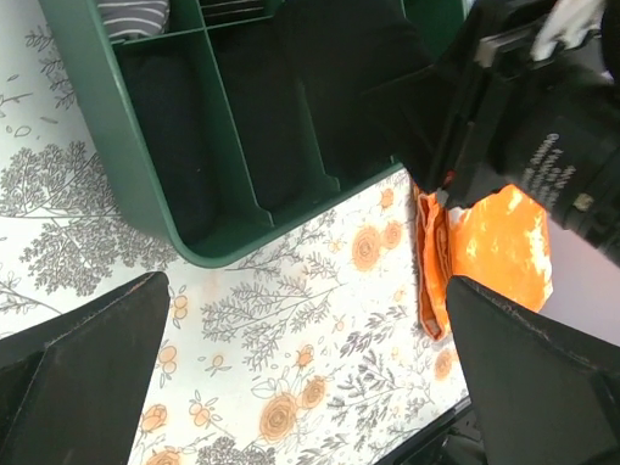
Operator: nearer the camera? pixel (495, 240) or pixel (271, 257)
Robot: pixel (271, 257)
Operator: Is pixel (21, 402) more distant from the camera than 3 centimetres? (Y/N)
Robot: Y
Operator: What's the spatial distance between pixel (179, 28) and pixel (21, 402)?
Robot: ~22.7 centimetres
Operator: Tell me which of pixel (225, 93) and pixel (473, 50) sits nearer to the lens.
Robot: pixel (473, 50)
Operator: Can you estimate how far pixel (140, 57) is from pixel (473, 50)?
Robot: ~15.7 centimetres
